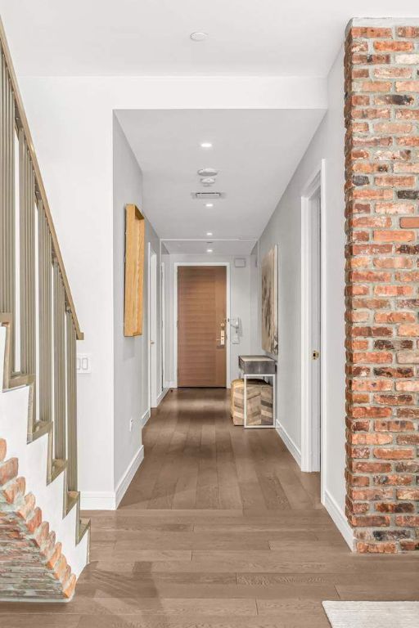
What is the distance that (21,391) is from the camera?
1741mm

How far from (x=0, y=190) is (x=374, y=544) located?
236 centimetres

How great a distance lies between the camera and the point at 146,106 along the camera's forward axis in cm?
342

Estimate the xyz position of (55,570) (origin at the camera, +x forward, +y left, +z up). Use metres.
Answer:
(2.13, 0.59, -0.98)

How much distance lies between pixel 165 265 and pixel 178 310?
0.83 metres

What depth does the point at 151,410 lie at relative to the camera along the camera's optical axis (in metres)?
7.25

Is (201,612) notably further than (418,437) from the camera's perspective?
No

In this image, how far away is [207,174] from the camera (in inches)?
189

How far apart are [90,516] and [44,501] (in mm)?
1343

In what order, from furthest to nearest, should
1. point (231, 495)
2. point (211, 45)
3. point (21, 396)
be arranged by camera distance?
point (231, 495)
point (211, 45)
point (21, 396)

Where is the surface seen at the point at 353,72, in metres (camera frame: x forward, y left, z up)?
(2.79, -0.72, 1.21)

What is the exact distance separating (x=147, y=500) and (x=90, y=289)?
1406 millimetres

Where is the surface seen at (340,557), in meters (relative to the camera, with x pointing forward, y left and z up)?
(2.71, -0.64, -1.19)

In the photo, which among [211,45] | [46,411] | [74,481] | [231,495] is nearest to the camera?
[46,411]

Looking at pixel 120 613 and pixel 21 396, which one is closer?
pixel 21 396

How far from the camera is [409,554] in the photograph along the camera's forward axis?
274 centimetres

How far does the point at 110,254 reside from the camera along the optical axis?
3.38 metres

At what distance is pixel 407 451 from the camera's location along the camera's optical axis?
275 centimetres

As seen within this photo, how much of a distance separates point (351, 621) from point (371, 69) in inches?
98.7

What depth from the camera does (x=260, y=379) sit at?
670 centimetres

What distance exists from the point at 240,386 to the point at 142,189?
2.50 metres

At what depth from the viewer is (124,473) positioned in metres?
3.77

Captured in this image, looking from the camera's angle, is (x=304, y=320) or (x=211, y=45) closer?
(x=211, y=45)
